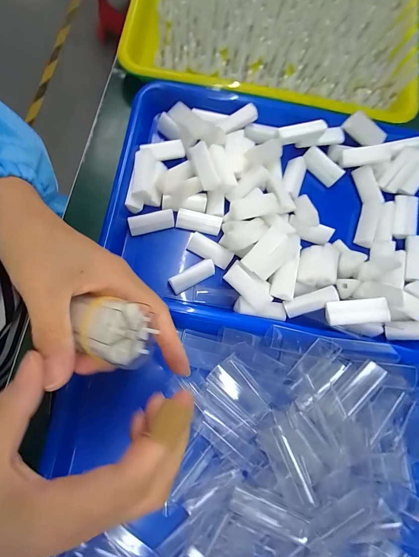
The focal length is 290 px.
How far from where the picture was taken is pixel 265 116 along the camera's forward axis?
0.34 meters

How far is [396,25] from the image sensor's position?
1.183 ft

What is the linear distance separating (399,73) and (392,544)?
0.43 metres

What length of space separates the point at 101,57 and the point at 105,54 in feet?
0.09

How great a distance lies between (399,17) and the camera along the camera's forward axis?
0.36 metres

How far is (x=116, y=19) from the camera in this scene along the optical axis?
104.7 cm

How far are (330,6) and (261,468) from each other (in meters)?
0.50

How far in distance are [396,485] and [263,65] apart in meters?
0.42

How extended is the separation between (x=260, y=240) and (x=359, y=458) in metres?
0.20

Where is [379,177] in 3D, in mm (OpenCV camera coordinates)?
(175, -108, 350)

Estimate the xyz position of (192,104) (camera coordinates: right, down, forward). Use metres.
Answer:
(-0.024, -0.187, 0.322)

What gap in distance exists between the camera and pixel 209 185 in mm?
300

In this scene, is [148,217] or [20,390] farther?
[148,217]

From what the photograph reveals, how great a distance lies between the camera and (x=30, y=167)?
7.88 inches

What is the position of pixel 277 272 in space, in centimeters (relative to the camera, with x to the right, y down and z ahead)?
(5.9, -0.4, 29.0)

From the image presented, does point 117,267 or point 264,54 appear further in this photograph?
point 264,54

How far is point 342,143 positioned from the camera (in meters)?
0.35

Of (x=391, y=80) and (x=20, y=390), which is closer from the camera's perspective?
(x=20, y=390)

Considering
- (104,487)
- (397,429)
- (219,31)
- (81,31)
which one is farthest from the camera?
(81,31)

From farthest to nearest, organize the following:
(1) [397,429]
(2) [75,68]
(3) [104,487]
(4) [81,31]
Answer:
(2) [75,68]
(4) [81,31]
(1) [397,429]
(3) [104,487]

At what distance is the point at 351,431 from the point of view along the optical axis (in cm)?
26.2

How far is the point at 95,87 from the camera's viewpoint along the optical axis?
51.22 inches

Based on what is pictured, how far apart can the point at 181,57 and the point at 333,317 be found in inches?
12.95
